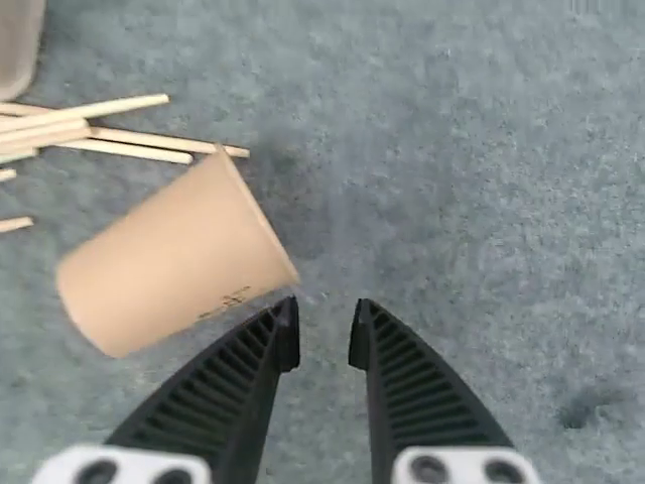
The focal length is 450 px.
Question: how far away is the single paper cup near (171, 256) from the camera in this shot
Answer in cm. A rough figure will do. Answer in JSON.
Answer: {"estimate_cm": 18}

Question: what depth is the spot at (217, 70) at
Answer in cm. A rough figure will do. Answer in JSON.
Answer: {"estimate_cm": 26}

Question: From the camera, how far is the spot at (20, 108) (cm)? A rough figure will do. Answer in JSON.
Answer: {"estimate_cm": 23}

Question: How far is the single paper cup near (171, 256) located from the spot at (152, 109) (cm)? A rough figure will do. Answer in JSON.
Answer: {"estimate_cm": 11}

Question: Give the 3D distance separating the spot at (20, 108) and the spot at (387, 177). Answer in cm. A rough figure will do. Answer in JSON.
Answer: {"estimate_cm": 20}

Question: depth of the spot at (487, 286)
Answer in cm. A rough figure will do. Answer in JSON.
Answer: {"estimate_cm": 28}

Question: I'd like the distance from the camera to the spot at (152, 109). Answer in cm. A rough figure will do. Answer in JSON.
Answer: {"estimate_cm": 25}

